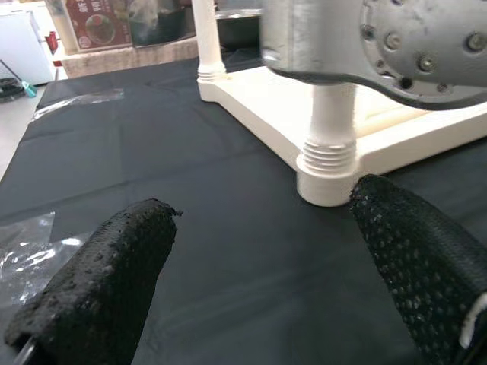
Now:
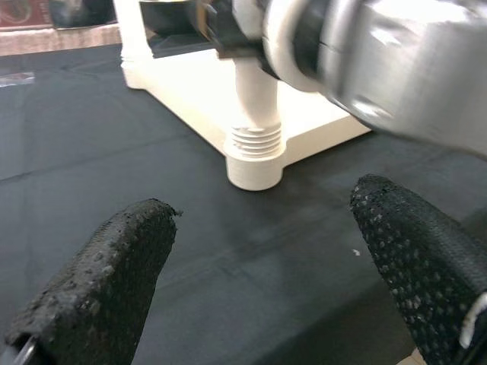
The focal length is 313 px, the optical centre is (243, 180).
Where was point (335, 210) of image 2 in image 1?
hidden
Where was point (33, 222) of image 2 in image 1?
hidden
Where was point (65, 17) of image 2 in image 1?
[142, 36]
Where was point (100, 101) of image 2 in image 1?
[178, 115]
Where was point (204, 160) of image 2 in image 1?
[275, 175]
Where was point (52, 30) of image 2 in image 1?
[131, 48]
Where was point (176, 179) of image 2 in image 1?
[249, 193]
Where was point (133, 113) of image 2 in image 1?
[208, 127]
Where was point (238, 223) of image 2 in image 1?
[310, 239]
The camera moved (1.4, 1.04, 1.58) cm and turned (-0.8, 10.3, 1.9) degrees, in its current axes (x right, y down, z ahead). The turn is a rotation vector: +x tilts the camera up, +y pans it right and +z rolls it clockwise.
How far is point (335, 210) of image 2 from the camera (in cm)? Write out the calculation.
In image 1: hidden, so can't triangulate
Depth ≈ 27.5 cm
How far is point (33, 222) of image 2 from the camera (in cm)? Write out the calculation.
In image 1: hidden, so can't triangulate
Depth ≈ 26.6 cm
